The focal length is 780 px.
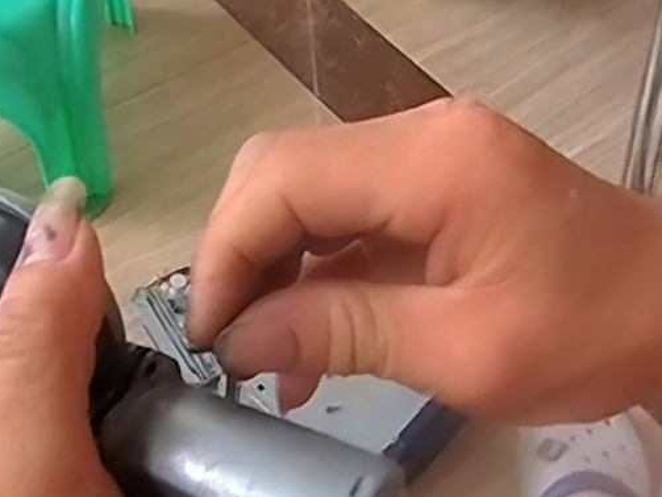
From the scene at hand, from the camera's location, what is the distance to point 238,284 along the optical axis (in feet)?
0.593

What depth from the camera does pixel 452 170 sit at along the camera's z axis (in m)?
0.170

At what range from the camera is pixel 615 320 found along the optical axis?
18.2 cm

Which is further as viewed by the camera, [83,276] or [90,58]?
[90,58]

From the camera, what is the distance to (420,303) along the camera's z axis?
0.609ft

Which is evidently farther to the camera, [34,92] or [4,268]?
[34,92]

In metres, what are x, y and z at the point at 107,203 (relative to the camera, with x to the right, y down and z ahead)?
(-0.260, -0.052, 0.877)

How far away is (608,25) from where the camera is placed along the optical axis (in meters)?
1.227

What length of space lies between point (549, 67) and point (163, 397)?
3.400 feet

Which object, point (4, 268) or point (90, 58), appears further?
point (90, 58)

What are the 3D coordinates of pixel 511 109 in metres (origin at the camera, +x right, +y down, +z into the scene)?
(0.236, -0.184, 1.091)

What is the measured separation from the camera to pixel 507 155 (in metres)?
0.171

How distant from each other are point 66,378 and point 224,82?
796 millimetres

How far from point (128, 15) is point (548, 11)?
0.595 meters

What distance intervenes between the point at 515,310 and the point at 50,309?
10.1cm

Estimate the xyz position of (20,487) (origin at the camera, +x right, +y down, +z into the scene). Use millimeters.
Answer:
(-63, 49, 149)

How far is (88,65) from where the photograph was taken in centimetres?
74.7

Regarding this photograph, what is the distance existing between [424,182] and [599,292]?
0.047 m

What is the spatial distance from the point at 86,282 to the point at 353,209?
0.062 meters

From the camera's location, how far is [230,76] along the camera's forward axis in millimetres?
922

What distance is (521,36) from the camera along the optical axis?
112.7cm
